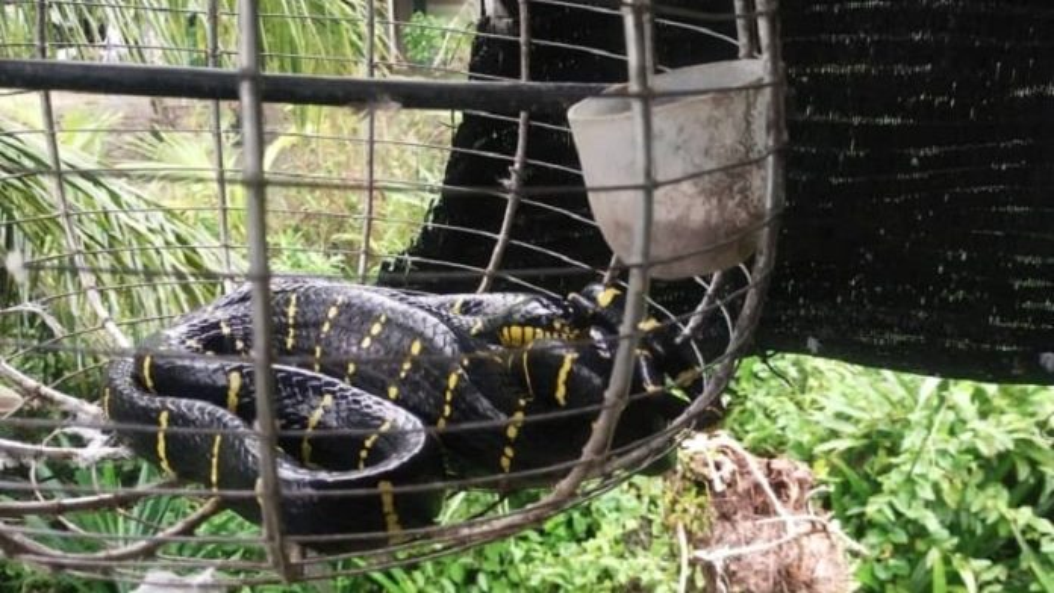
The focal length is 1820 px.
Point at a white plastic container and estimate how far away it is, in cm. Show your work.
Pixel: (682, 153)
Opposite edges: (654, 276), (710, 64)
Span in pixels = √((710 - 654)² + (276 - 64)²) = 219 px
Physical span ≈ 10.5 cm
Distance = focal length · physical span / span in pixels = 1820 · 10.5 / 219 = 87.3 cm
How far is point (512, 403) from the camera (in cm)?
97.1
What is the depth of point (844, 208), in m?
1.213
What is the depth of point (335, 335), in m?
1.017
